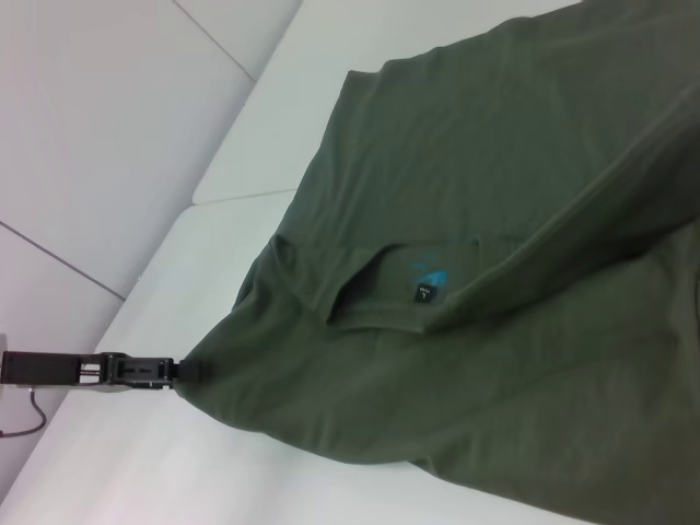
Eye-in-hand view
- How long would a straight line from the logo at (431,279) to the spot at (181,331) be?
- 363 mm
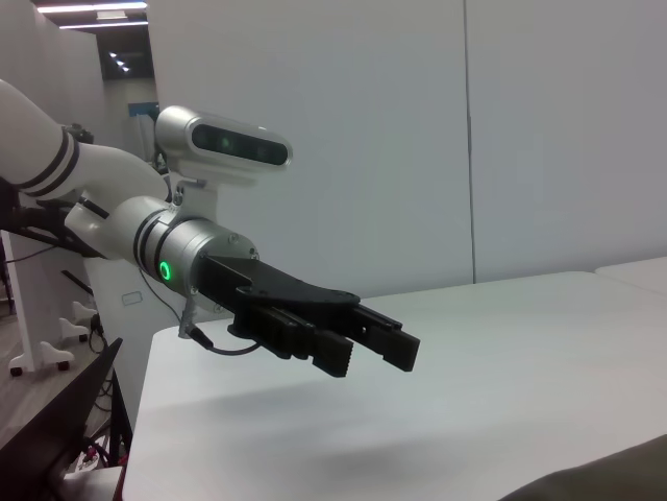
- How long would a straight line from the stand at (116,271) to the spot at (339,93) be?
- 1028 mm
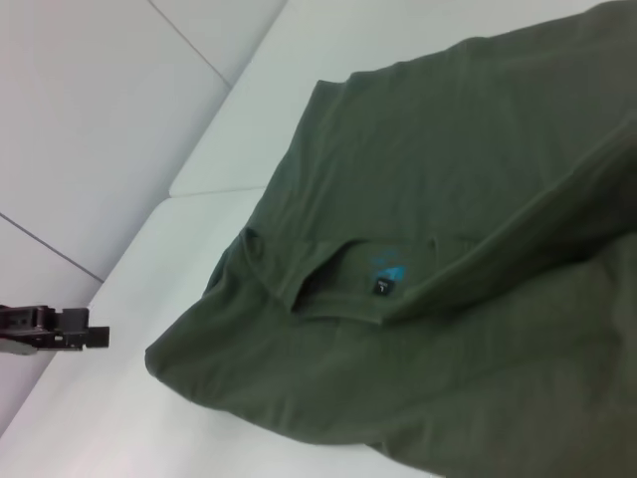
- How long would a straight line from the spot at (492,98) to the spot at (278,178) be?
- 274 mm
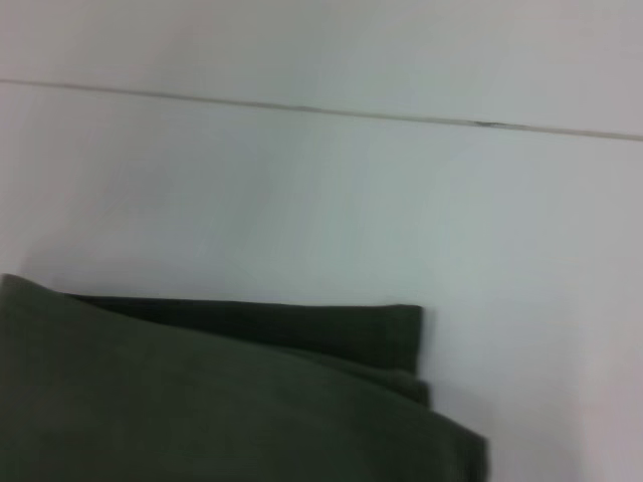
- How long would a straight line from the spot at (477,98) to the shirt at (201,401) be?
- 226 mm
